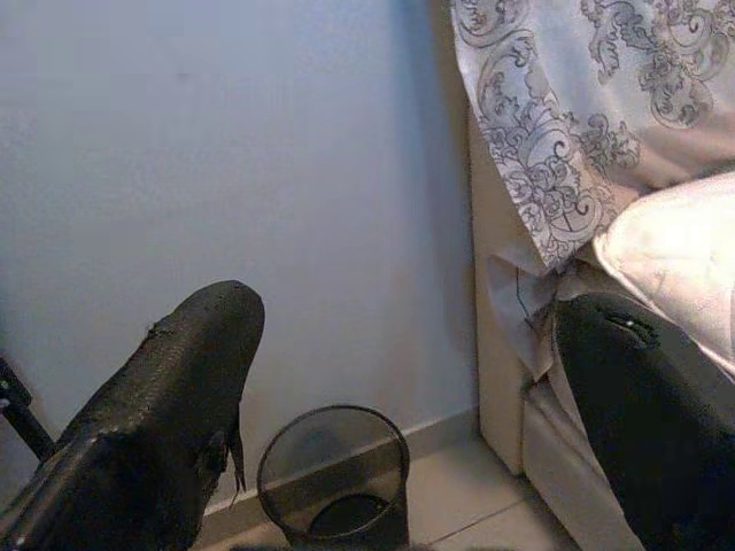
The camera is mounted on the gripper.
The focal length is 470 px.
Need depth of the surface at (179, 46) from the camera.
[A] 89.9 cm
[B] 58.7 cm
B
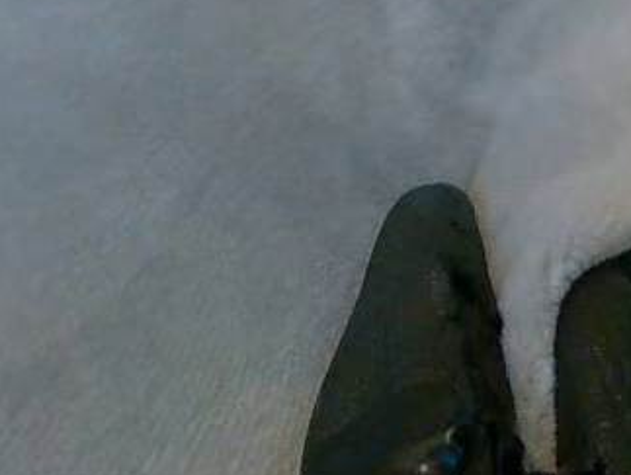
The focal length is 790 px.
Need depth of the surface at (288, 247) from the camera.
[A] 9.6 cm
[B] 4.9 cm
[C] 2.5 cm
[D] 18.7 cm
A
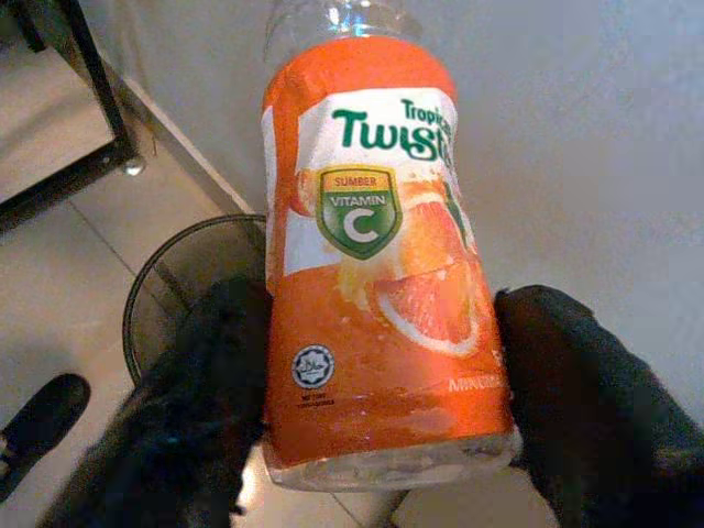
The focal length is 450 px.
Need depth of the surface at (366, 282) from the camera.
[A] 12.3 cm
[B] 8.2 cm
B
